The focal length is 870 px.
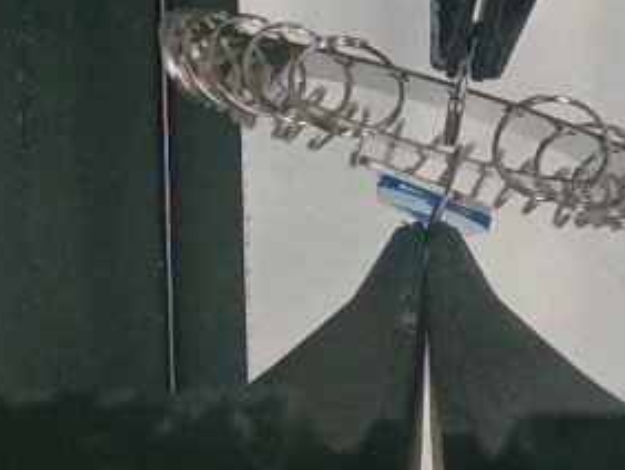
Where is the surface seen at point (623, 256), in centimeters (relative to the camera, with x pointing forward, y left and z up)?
(41.0, -15.2, -1.1)

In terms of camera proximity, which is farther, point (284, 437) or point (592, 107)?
point (592, 107)

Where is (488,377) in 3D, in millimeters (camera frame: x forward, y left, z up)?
(84, -17, -14)

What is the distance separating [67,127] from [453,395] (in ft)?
1.180

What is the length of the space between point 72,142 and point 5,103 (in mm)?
35

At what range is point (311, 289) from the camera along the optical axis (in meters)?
0.417

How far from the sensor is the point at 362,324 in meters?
0.101

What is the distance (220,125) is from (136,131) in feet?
0.126

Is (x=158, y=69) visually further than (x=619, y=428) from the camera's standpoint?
Yes

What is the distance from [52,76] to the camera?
1.349ft

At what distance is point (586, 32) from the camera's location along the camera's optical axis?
1.319 ft

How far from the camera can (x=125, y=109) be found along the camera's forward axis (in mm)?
412

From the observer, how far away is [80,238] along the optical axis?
417 millimetres

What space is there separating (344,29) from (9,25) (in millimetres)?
153

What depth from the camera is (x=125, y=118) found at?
0.412 metres

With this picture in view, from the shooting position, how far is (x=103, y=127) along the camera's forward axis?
16.25 inches

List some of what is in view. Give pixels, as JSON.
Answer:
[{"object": "keyring", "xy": [586, 147]}]

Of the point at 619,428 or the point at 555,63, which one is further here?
the point at 555,63
